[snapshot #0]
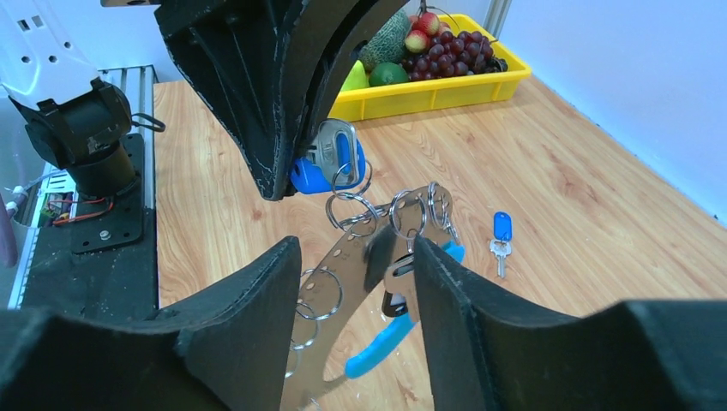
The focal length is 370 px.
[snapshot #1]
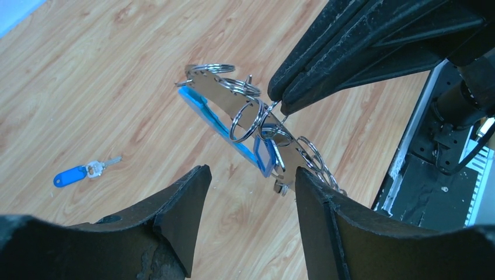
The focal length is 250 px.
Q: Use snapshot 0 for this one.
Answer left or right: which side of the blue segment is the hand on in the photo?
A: Left.
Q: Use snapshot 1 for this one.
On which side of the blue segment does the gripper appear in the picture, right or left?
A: Right.
